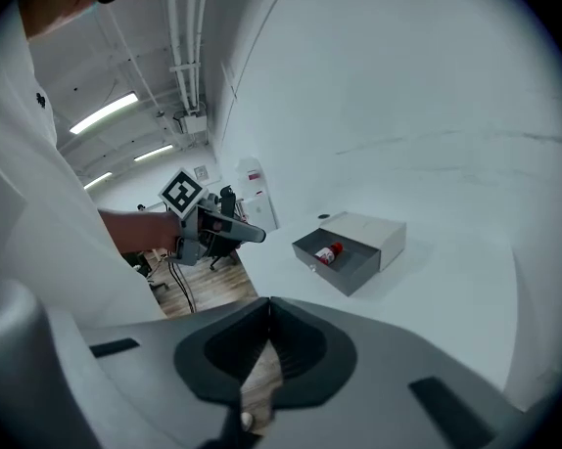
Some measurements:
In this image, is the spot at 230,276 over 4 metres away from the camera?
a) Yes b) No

b

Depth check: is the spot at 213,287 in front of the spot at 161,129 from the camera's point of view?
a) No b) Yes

b

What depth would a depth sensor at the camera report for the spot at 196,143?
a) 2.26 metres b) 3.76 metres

b

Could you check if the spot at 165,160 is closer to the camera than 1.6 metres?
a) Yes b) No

b

